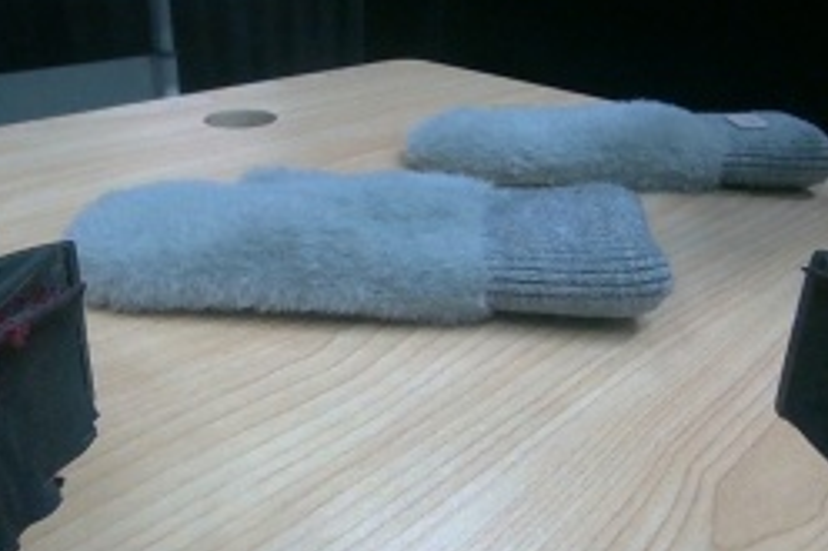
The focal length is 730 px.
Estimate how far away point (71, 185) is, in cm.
38.1
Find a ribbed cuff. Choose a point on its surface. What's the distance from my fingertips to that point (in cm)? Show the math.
Where the fingertips would meet: pixel (429, 299), depth ≈ 11.4 cm
Ribbed cuff: pixel (575, 248), depth ≈ 24.4 cm
Forward = object depth − fingertip depth = 24.4 − 11.4 = 13.0 cm
Right of the fingertips ≈ 6.1 cm
Down from the fingertips ≈ -0.8 cm
Total distance = √(forward² + right² + down²) = √(13.0² + 6.1² + (-0.8)²) = 14.4 cm
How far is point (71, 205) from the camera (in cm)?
35.8
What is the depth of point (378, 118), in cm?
51.4
